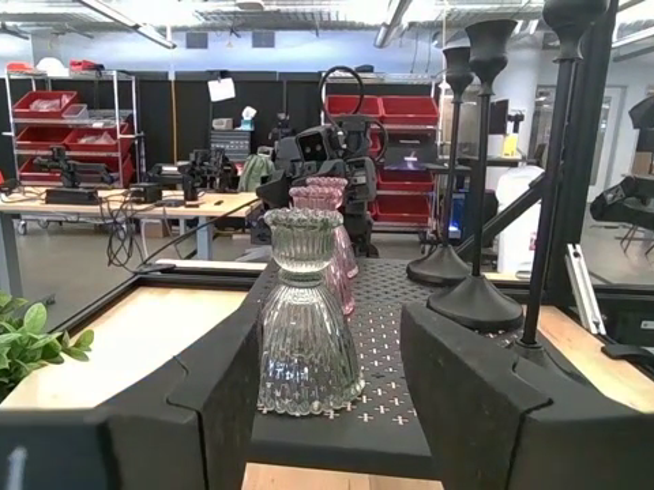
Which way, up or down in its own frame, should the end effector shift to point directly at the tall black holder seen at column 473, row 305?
Down.
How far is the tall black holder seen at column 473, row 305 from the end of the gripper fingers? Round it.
0.26 metres.
